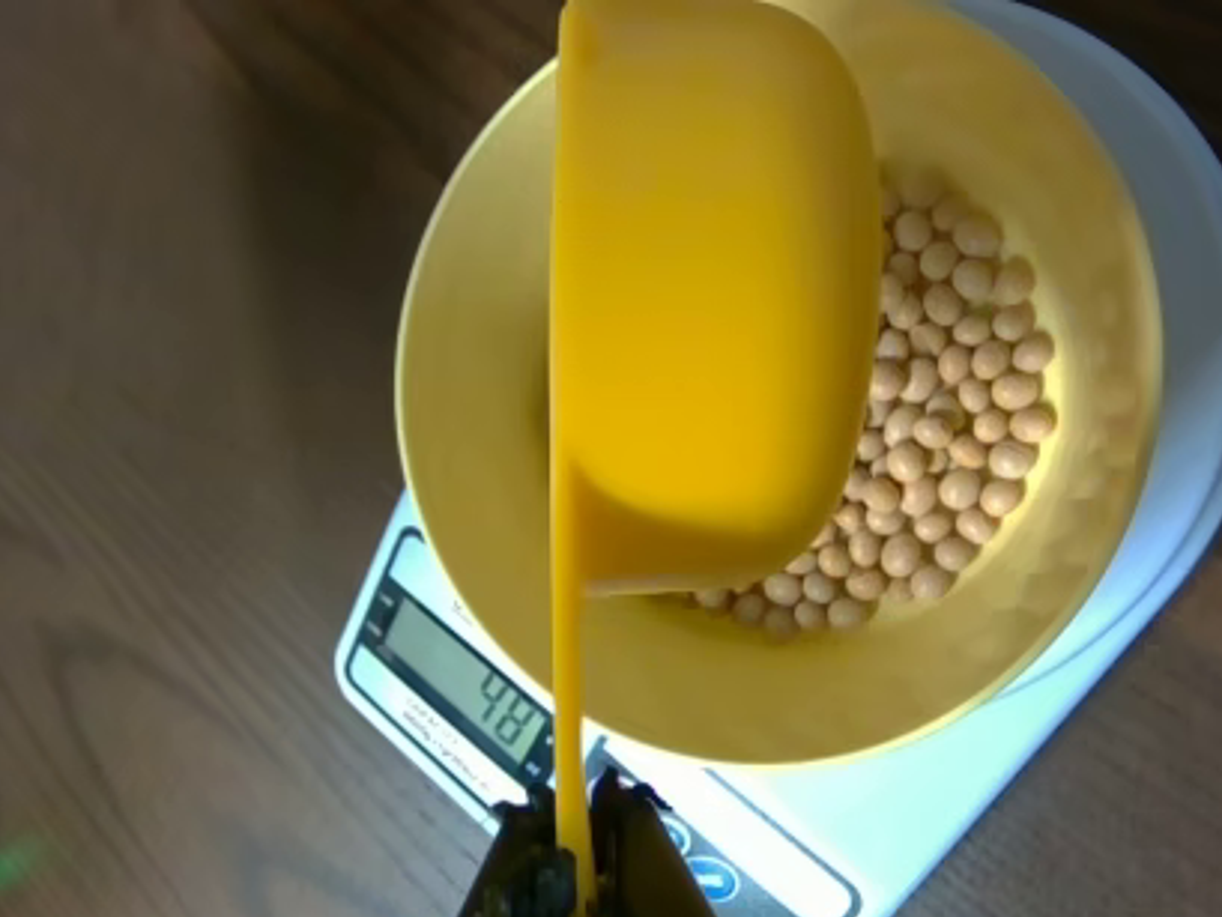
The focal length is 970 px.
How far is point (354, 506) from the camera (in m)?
0.290
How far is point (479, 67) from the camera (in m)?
0.256
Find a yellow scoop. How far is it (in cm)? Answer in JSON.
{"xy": [718, 207], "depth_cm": 8.0}
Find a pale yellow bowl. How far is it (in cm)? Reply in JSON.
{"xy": [724, 697], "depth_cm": 16.8}
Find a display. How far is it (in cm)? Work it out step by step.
Pixel: (485, 700)
Endpoints: (395, 613), (532, 742)
Size in the image = √((532 − 395)² + (742 − 613)²) = 188 px
Real size ≈ 5.1 cm
Distance = focal length × real size ÷ size in the image = 970 × 5.1 ÷ 188 = 26.3 cm
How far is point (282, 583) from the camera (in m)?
0.306
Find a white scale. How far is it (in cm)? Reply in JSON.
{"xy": [817, 840], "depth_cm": 21.0}
